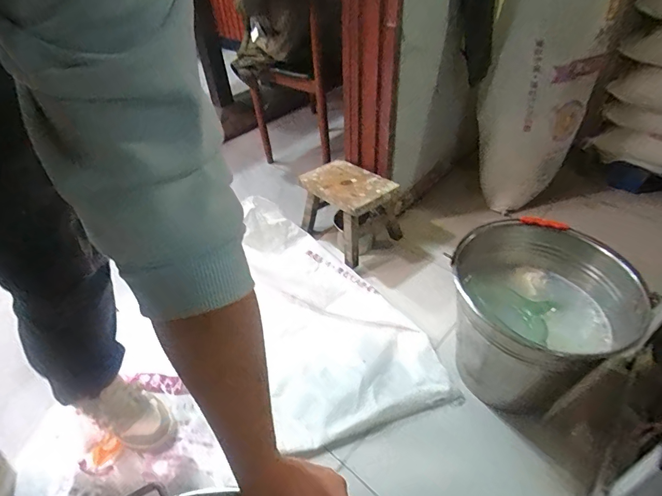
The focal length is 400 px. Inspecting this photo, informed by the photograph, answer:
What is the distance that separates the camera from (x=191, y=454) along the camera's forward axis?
81.3 cm

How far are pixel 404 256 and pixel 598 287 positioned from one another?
1.754 ft

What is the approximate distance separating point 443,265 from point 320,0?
0.802 meters

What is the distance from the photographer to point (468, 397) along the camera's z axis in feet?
2.902

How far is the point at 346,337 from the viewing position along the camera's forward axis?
97.8 cm

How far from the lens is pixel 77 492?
762mm

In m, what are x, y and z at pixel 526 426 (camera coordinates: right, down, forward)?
(0.424, 0.388, 0.874)

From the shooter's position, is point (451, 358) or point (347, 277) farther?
point (347, 277)

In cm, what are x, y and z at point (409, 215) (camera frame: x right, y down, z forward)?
(26.8, -11.2, 136.9)

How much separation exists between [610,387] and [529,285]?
316 mm

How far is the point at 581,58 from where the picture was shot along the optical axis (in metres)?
1.004

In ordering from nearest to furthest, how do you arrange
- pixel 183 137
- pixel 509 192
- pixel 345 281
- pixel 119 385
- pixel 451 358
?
1. pixel 183 137
2. pixel 119 385
3. pixel 451 358
4. pixel 345 281
5. pixel 509 192

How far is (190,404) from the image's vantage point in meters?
0.891

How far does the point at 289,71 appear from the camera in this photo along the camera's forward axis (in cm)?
127.3

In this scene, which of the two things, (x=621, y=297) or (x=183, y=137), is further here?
(x=621, y=297)

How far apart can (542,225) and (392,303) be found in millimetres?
415

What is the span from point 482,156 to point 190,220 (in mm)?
1370

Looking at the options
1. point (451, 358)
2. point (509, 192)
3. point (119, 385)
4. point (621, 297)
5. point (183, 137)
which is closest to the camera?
point (183, 137)

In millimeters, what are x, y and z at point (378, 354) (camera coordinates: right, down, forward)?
(112, 253, 954)

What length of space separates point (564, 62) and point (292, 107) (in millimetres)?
1022

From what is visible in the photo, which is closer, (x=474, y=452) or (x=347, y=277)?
(x=474, y=452)

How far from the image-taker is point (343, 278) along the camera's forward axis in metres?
1.120

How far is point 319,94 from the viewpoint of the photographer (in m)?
1.273
